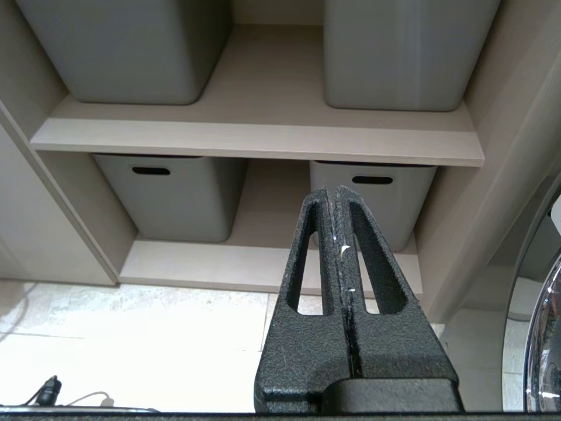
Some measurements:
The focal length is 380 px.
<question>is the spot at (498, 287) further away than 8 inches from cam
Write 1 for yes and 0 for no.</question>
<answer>1</answer>
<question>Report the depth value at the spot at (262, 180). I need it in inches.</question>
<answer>43.5 inches</answer>
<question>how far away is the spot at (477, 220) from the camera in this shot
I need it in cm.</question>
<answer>58.7 centimeters</answer>
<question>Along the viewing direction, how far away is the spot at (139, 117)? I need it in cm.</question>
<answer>64.5 centimeters</answer>
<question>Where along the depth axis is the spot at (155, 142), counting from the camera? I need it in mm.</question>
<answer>603 millimeters</answer>
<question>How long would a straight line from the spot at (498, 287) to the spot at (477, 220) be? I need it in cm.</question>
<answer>12.3 centimeters</answer>
